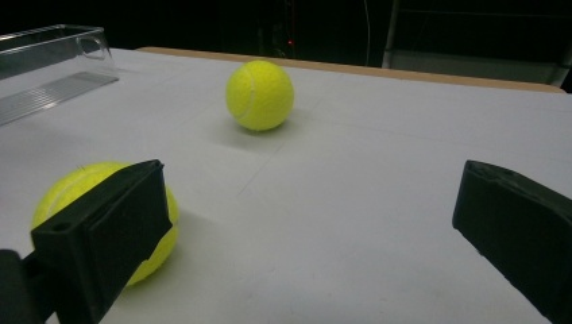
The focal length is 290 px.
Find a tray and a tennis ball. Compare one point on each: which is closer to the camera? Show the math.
Tray: pixel (55, 61), depth ≈ 35.9 cm
Tennis ball: pixel (259, 84), depth ≈ 25.5 cm
Comparison: 25.5 < 35.9
Answer: tennis ball
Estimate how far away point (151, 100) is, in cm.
37.1
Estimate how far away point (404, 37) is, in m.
1.41
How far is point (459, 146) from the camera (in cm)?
26.0
